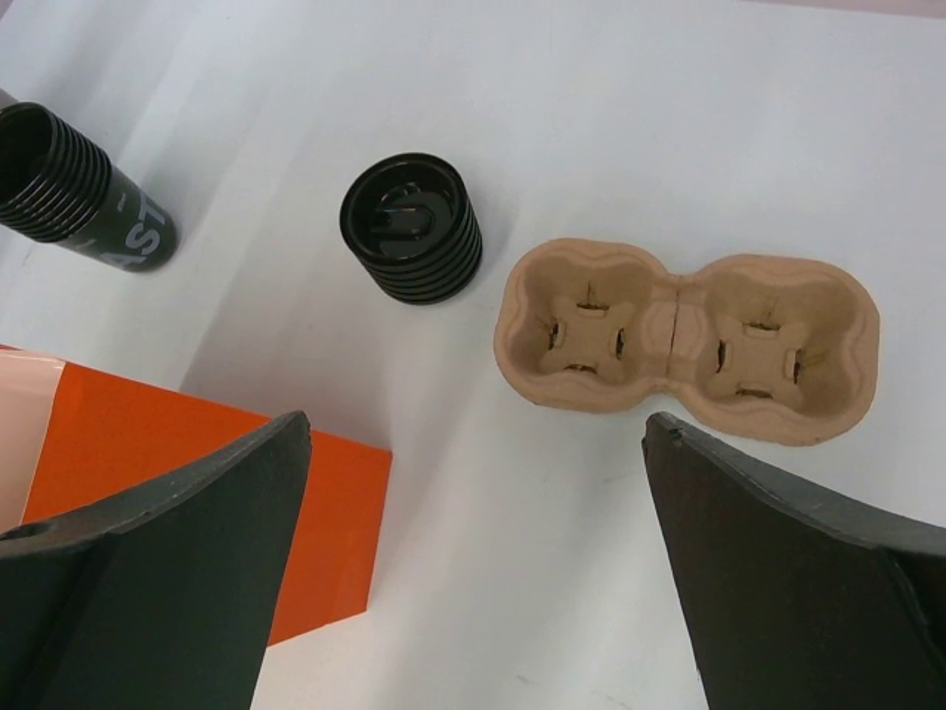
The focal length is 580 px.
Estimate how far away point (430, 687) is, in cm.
37.3
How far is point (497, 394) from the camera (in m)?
0.418
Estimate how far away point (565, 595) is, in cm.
37.0
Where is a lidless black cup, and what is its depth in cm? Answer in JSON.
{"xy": [67, 198], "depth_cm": 41.3}
